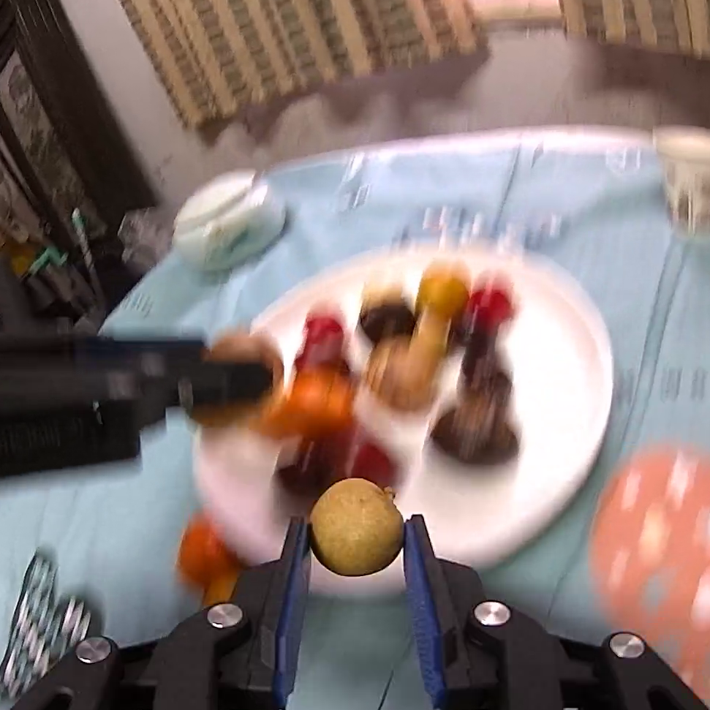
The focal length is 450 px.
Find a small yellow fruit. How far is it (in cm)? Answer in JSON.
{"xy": [355, 520], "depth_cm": 11.5}
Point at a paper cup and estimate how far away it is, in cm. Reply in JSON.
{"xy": [692, 154], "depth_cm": 23.0}
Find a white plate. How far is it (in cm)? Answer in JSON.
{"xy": [481, 514], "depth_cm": 20.8}
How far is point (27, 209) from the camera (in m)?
1.447
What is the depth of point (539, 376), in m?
0.247
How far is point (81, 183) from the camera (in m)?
1.212
